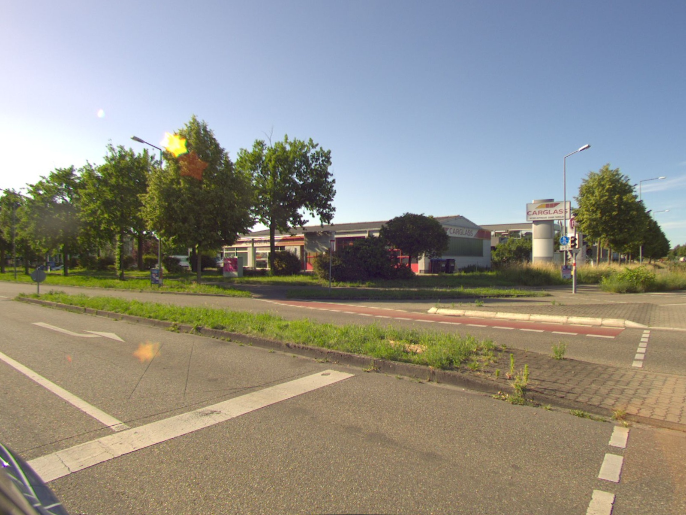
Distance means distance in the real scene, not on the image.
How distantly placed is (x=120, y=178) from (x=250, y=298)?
14.6 metres

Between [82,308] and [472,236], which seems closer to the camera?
[82,308]

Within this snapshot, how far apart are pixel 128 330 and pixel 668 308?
16.5m

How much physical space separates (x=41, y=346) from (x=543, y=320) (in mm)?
11787

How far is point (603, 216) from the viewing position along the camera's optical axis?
1202 inches

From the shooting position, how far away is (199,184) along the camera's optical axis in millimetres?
24407

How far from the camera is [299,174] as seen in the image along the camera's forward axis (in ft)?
101

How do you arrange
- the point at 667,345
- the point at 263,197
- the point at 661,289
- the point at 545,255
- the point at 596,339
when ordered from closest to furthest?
the point at 667,345 < the point at 596,339 < the point at 661,289 < the point at 263,197 < the point at 545,255

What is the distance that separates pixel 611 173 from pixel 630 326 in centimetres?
2566

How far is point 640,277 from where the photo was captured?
22404mm

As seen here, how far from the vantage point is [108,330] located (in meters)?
10.3

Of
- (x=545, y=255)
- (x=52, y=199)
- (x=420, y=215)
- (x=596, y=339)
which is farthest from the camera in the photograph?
(x=52, y=199)

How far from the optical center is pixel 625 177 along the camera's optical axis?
30.5 m

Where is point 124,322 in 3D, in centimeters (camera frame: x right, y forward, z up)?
(-593, 1186, -171)

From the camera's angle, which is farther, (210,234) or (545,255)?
(545,255)

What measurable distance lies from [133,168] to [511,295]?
89.6 ft

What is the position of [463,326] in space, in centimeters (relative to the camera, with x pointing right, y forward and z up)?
(302, 1060, -169)

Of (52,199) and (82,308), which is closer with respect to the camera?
(82,308)

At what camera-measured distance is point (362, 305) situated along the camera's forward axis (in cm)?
1748

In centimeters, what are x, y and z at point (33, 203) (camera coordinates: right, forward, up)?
(-2658, 3768, 452)

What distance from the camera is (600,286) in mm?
26817

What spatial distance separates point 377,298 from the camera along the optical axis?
20.8 m

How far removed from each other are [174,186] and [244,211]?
14.4 ft
